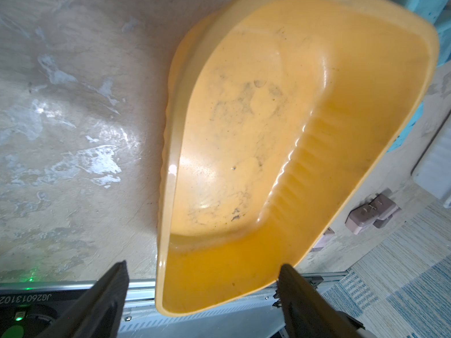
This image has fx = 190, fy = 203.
The yellow tub located at (x=298, y=80) on the left side of the tool? Reply YES or NO.
NO
Should the arm shift up or down, in the image from its camera, to be aimed at the yellow tub located at (x=298, y=80)?
up
Give the along-axis distance from the fingertip plane to the yellow tub located at (x=298, y=80). Measure in centimetres.
10.7
